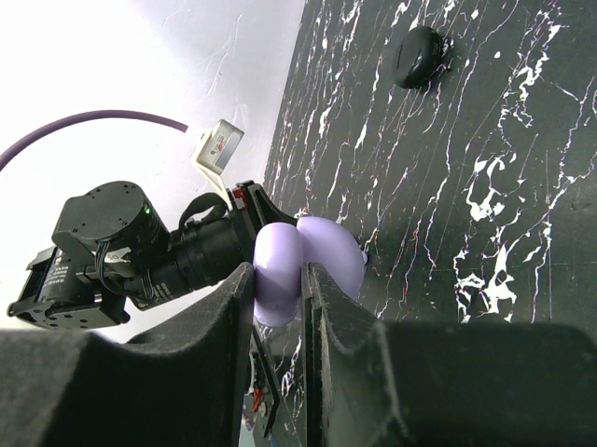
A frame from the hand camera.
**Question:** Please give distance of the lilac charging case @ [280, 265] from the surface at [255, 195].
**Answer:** 17.4 cm

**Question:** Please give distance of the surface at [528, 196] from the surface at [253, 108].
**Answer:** 62.8 cm

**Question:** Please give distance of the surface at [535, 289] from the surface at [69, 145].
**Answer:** 75.4 cm

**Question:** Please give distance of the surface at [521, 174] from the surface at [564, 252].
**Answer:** 5.1 cm

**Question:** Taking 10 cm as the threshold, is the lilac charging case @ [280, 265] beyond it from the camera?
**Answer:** yes

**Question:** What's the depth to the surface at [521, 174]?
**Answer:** 20.7 cm

